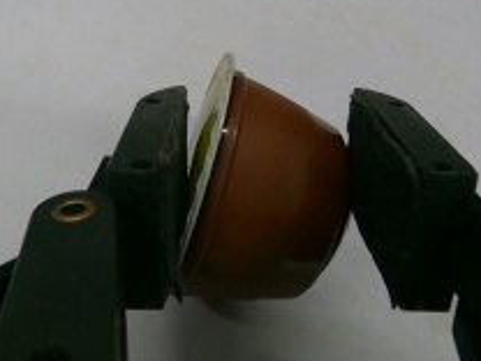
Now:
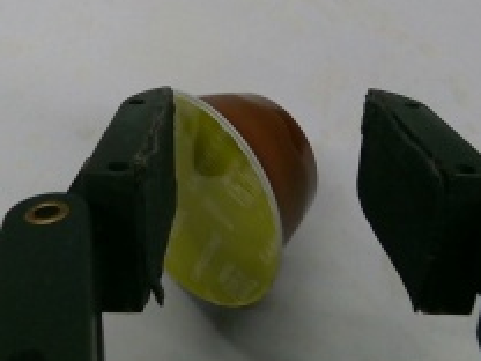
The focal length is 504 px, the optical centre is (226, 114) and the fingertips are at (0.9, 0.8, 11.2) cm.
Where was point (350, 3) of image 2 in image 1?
[380, 25]
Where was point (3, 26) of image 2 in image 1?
[30, 40]
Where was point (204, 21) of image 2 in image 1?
[233, 40]
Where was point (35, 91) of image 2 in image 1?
[62, 107]
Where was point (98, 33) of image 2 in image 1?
[126, 50]
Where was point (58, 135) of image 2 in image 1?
[84, 151]
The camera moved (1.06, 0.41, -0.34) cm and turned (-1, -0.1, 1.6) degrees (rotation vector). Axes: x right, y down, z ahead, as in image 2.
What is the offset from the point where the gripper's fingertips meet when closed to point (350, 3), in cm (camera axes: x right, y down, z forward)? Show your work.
In image 1: (380, 25)
Lens distortion: small
Corrected for the turn = (380, 25) rotated by (1, 0.1, -1.6) degrees = (379, 12)
Disparity in x = 379 - 350 = 29 px
Pixels from centre = 379 - 226 = 153 px
Depth = (focal length * move right - pixels from centre * move ahead) / disparity = (504 * 1.06 - 153 * (-0.34)) / 29 = (534.24 - (-52.02)) / 29 = 586.26 / 29 = 20.2 cm
Right of the camera = (x - centre x) * depth / focal length = (350 - 226) * 20.2 / 504 = 5.0 cm
Down from the camera = (y - centre y) * depth / focal length = (3 - 114) * 20.2 / 504 = -4.4 cm
From the fingertips = (right, down, depth) - fingertips = (5.0, -4.4, 20.2) - (0.9, 0.8, 11.2) = (4.1, -5.2, 9.0) cm
Between the fingers? no
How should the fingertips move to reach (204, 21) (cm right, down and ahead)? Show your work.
In image 1: (233, 40)
Lens distortion: small
Corrected for the turn = (233, 40) rotated by (1, 0.1, -1.6) degrees = (232, 31)
Disparity in x = 232 - 204 = 28 px
Pixels from centre = 232 - 226 = 6 px
Depth = (focal length * move right - pixels from centre * move ahead) / disparity = (504 * 1.06 - 6 * (-0.34)) / 28 = (534.24 - (-2.04)) / 28 = 536.28 / 28 = 19.2 cm
Right of the camera = (x - centre x) * depth / focal length = (204 - 226) * 19.2 / 504 = -0.8 cm
Down from the camera = (y - centre y) * depth / focal length = (21 - 114) * 19.2 / 504 = -3.5 cm
From the fingertips = (right, down, depth) - fingertips = (-0.8, -3.5, 19.2) - (0.9, 0.8, 11.2) = (-1.7, -4.3, 8.0) cm
Between the fingers? no
